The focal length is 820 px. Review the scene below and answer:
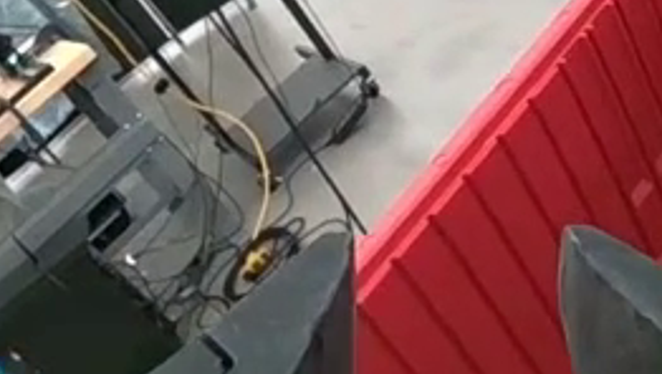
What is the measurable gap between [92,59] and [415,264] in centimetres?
220.0

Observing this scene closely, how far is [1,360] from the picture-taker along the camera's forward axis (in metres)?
2.343

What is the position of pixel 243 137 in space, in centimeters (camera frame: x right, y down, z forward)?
(-31.7, -18.6, 303.2)

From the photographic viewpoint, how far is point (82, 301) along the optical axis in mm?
2378

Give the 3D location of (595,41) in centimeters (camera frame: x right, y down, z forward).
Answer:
(16.8, -9.2, 50.5)

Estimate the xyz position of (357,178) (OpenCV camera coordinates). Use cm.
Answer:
(9.1, -3.3, 271.8)

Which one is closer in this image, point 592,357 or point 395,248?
point 592,357

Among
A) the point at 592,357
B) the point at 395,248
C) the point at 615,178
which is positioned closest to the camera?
the point at 592,357

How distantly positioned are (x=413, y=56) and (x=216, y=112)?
2.537ft

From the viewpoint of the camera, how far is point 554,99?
49.3cm

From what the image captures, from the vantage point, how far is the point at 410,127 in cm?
275.3

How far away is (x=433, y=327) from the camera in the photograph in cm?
47.0

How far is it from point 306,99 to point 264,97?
0.765 feet

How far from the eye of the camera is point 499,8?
117.27 inches

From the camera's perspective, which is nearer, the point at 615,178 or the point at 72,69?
the point at 615,178

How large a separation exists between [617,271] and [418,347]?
38.7cm

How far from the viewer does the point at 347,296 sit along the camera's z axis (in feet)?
0.315

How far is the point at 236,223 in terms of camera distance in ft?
9.332

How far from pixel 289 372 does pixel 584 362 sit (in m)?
0.040

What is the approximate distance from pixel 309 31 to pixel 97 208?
3.305 feet

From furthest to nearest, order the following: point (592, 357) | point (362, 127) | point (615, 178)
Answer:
point (362, 127) → point (615, 178) → point (592, 357)

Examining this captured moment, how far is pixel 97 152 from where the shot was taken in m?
2.677

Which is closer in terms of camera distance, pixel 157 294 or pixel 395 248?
pixel 395 248
